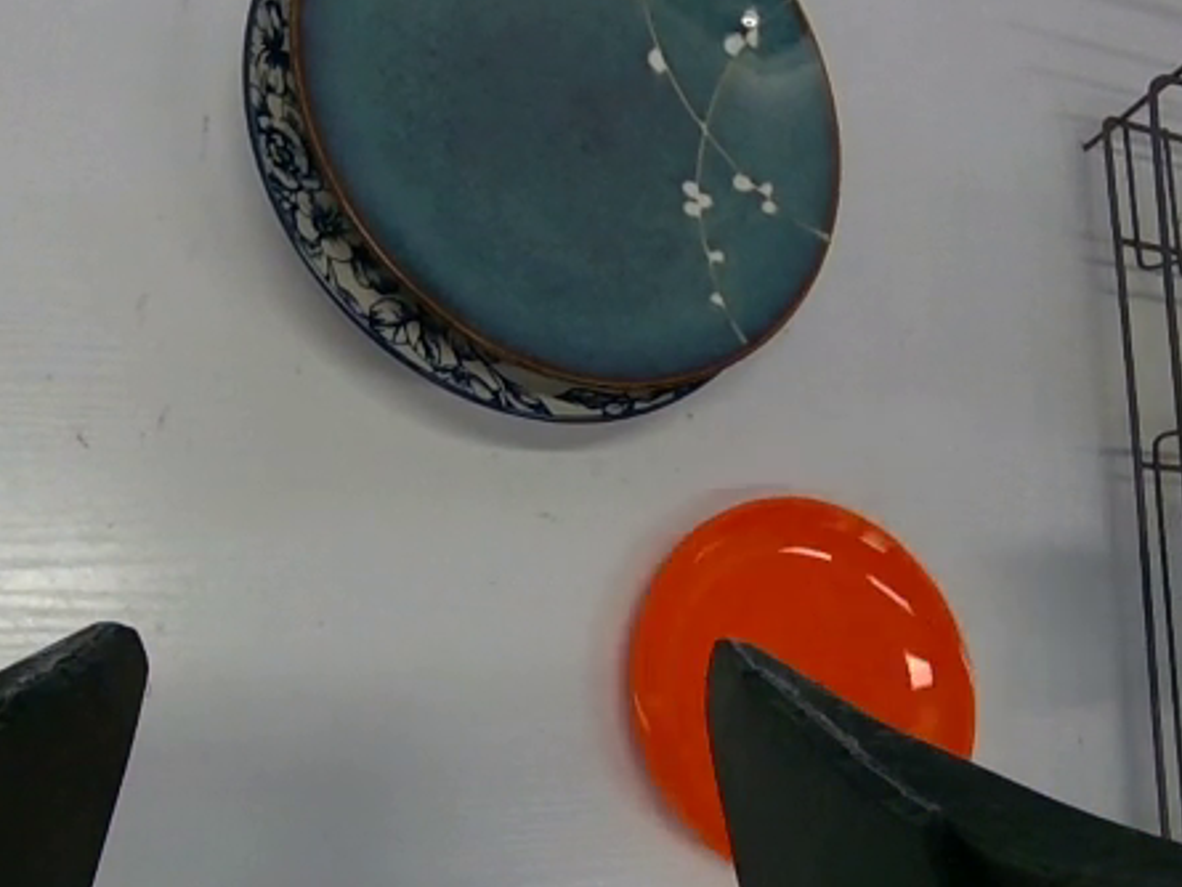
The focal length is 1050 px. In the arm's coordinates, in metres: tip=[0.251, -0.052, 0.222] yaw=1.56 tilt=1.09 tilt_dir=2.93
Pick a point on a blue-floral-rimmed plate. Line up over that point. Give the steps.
Blue-floral-rimmed plate: at (373, 298)
Going straight down, the gripper lands at: (215, 692)
Error right in the image ≈ 0.039 m
Error up in the image ≈ 0.126 m
Image right, in the arm's axes = (cos(yaw), sin(yaw)) = (cos(1.56), sin(1.56)) = (0.011, 1.000)
Image up, in the arm's axes = (-sin(yaw), cos(yaw)) = (-1.000, 0.011)
Move = error right × image right + error up × image up = 0.039 × (0.011, 1.000) + 0.126 × (-1.000, 0.011) = (-0.126, 0.040) m
Target = tip + move = (0.251, -0.052) + (-0.126, 0.040) = (0.125, -0.012) m
Length of the move = √((-0.126)² + 0.040²) = 0.132 m
Lined up before moving (within 0.02 m)? 0.132 ≥ 0.02, so no
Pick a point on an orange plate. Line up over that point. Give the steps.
Orange plate: at (792, 577)
Going straight down, the gripper lands at: (215, 692)
Error right in the image ≈ 0.223 m
Error up in the image ≈ 0.049 m
Image right, in the arm's axes = (cos(yaw), sin(yaw)) = (cos(1.56), sin(1.56)) = (0.011, 1.000)
Image up, in the arm's axes = (-sin(yaw), cos(yaw)) = (-1.000, 0.011)
Move = error right × image right + error up × image up = 0.223 × (0.011, 1.000) + 0.049 × (-1.000, 0.011) = (-0.047, 0.224) m
Target = tip + move = (0.251, -0.052) + (-0.047, 0.224) = (0.204, 0.172) m
Length of the move = √((-0.047)² + 0.224²) = 0.229 m
Lined up before moving (within 0.02 m)? 0.229 ≥ 0.02, so no
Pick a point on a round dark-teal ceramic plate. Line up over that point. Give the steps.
Round dark-teal ceramic plate: at (569, 91)
Going straight down, the gripper lands at: (215, 692)
Error right in the image ≈ 0.111 m
Error up in the image ≈ 0.218 m
Image right, in the arm's axes = (cos(yaw), sin(yaw)) = (cos(1.56), sin(1.56)) = (0.011, 1.000)
Image up, in the arm's axes = (-sin(yaw), cos(yaw)) = (-1.000, 0.011)
Move = error right × image right + error up × image up = 0.111 × (0.011, 1.000) + 0.218 × (-1.000, 0.011) = (-0.217, 0.113) m
Target = tip + move = (0.251, -0.052) + (-0.217, 0.113) = (0.034, 0.061) m
Length of the move = √((-0.217)² + 0.113²) = 0.245 m
Lined up before moving (within 0.02 m)? 0.245 ≥ 0.02, so no
